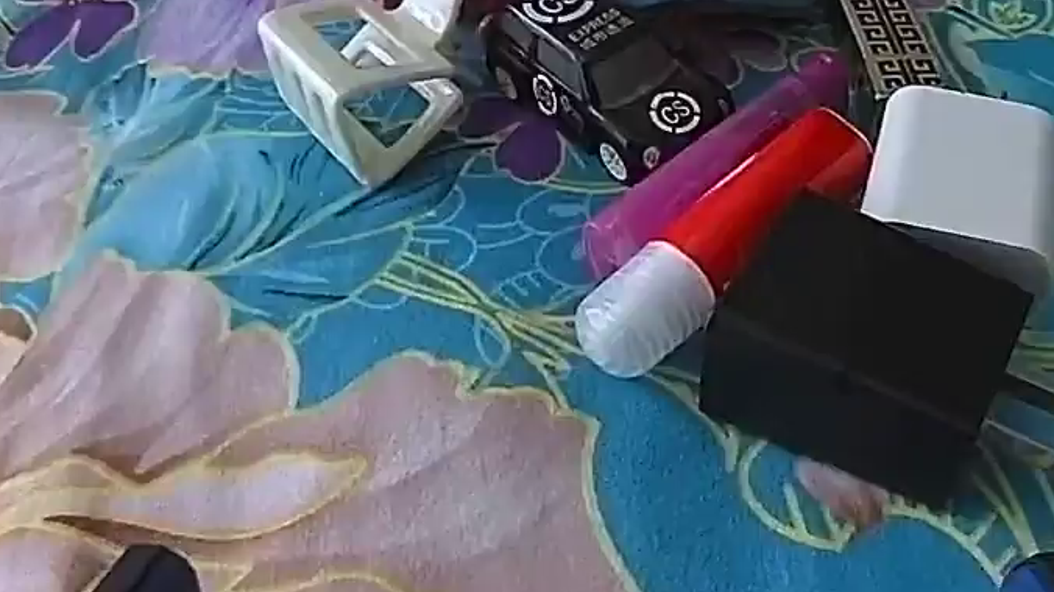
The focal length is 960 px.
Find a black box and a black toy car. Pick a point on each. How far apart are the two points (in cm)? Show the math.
Black box: at (855, 345), depth ≈ 15.8 cm
Black toy car: at (577, 56), depth ≈ 22.2 cm
Offset in the image plane ≈ 7.9 cm
Depth offset = 22.2 - 15.8 = 6.4 cm
Straight-line distance = √(offset in the image plane² + depth offset²) = √(7.9² + 6.4²) = 10.2 cm
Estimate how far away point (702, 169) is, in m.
0.204
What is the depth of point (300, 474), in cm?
18.3
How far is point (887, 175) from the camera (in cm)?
18.9
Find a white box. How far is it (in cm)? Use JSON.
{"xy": [967, 176], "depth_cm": 18.4}
